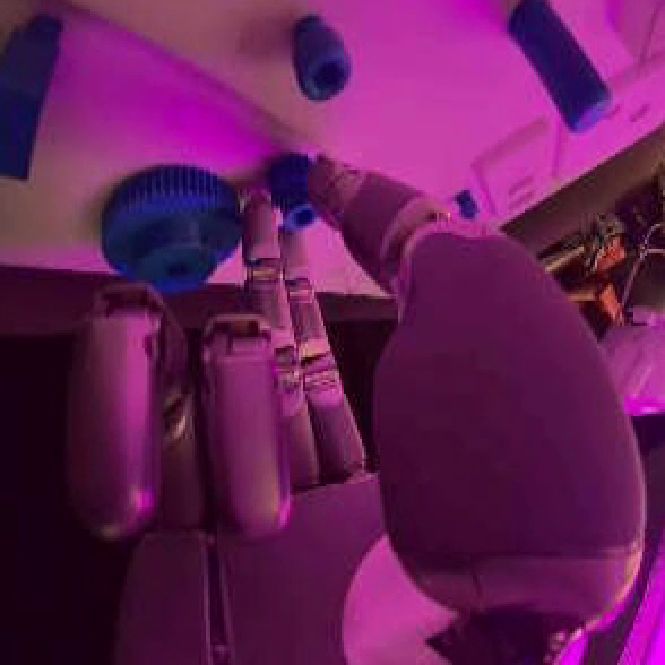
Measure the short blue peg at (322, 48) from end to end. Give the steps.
Actual size ≈ 1.8 cm
Edges: (322, 19), (322, 100)
Size in pixels = 100 - 19 = 81 px
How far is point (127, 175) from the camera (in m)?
0.085
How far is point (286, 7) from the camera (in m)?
0.060
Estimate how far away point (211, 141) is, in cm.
9.2
